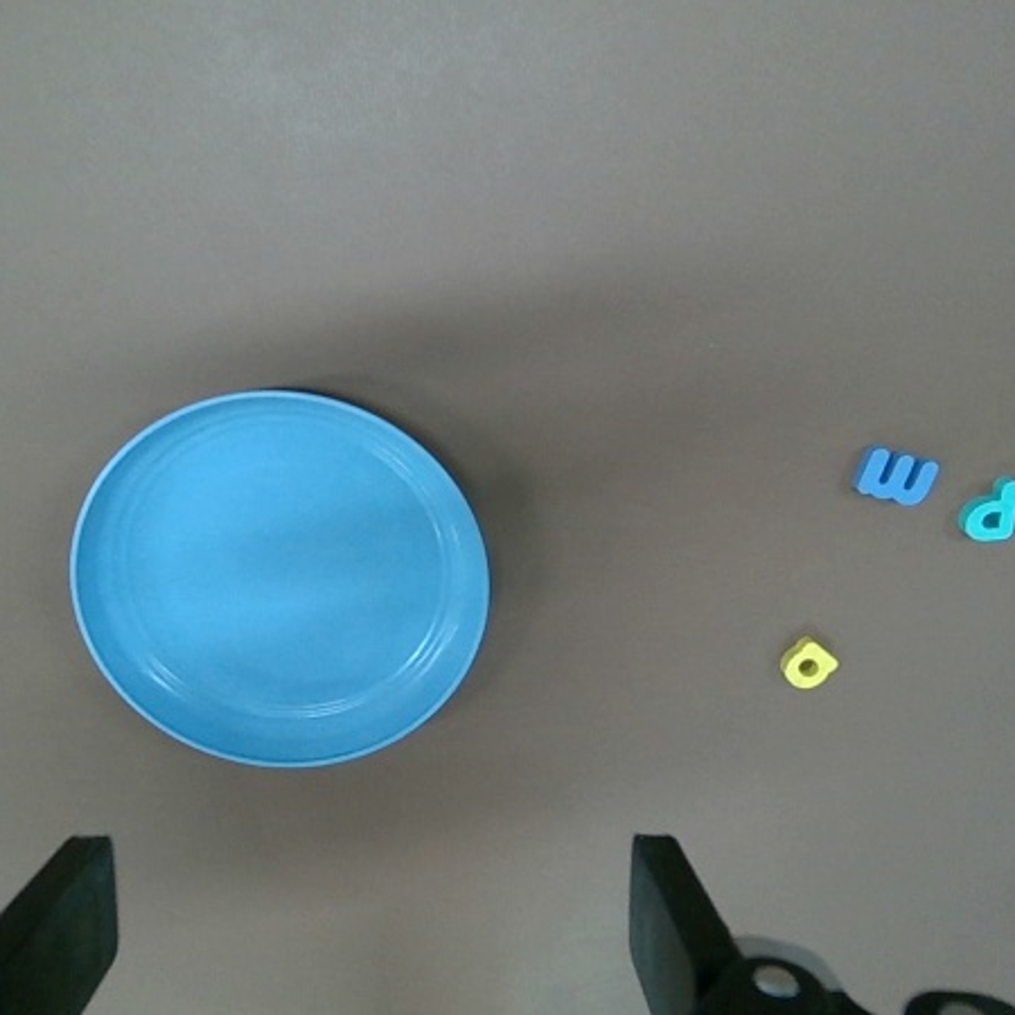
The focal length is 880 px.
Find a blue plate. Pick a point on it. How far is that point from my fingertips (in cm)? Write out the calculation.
Where the fingertips would meet: pixel (376, 854), depth ≈ 16.4 cm
Blue plate: pixel (280, 569), depth ≈ 43.1 cm
Ahead = object depth - fingertip depth = 43.1 - 16.4 = 26.7 cm
Right of the fingertips ≈ -6.4 cm
Down from the fingertips ≈ -4.0 cm
Straight-line distance = √(ahead² + right² + down²) = √(26.7² + (-6.4)² + (-4.0)²) = 27.7 cm
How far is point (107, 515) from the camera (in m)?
0.41
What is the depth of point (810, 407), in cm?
41.7
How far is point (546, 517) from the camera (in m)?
0.43
